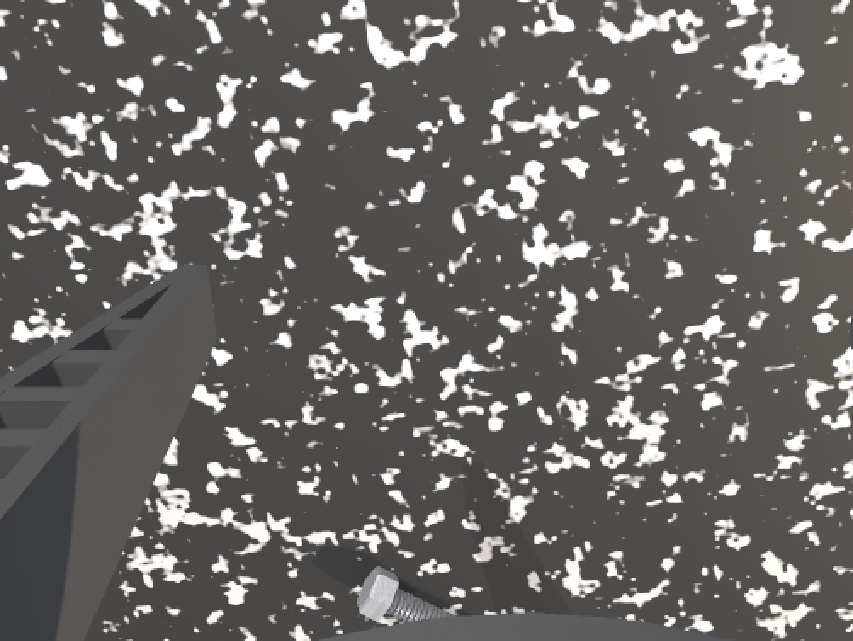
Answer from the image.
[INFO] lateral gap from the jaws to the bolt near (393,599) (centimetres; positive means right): -3
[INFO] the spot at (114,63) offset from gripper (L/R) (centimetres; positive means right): -8
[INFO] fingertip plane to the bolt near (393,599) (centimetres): 5
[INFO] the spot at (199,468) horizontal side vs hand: left
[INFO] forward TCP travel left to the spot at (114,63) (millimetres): 56
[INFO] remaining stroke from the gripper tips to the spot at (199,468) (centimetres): 6
